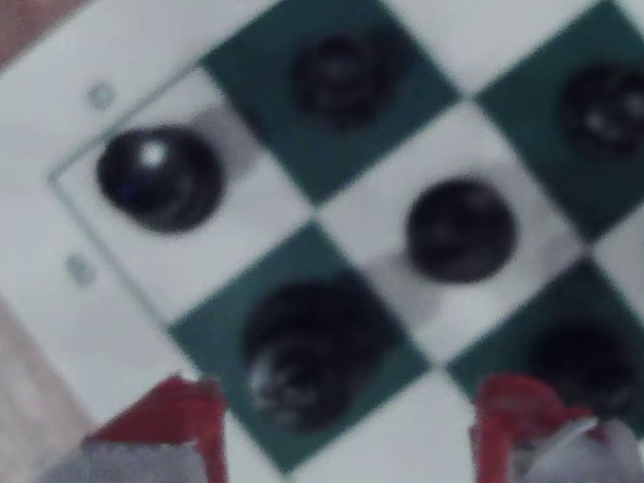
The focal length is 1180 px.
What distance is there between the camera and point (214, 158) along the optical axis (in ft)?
0.699

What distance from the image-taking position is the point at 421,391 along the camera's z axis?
224 mm

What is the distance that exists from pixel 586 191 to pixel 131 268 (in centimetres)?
9.0

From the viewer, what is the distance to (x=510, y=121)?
0.739 ft

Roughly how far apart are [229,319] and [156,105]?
4.4 centimetres

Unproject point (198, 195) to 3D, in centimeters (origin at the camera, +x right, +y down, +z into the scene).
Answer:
(-2.2, -0.8, 20.4)

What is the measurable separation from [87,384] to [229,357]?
2.9 centimetres

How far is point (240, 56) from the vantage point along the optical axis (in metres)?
0.226

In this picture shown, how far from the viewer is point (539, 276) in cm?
22.4

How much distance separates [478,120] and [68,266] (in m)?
0.085

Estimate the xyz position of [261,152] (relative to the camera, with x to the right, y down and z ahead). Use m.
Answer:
(-0.012, -0.017, 0.226)

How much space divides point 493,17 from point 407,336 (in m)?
0.065

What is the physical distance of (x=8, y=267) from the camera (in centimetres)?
22.6

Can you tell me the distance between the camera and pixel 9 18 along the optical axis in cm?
22.8

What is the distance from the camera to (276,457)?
0.737ft

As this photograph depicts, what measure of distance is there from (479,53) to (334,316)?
5.8 centimetres

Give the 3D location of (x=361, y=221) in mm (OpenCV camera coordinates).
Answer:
(8, -4, 225)

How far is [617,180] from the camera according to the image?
0.737 ft
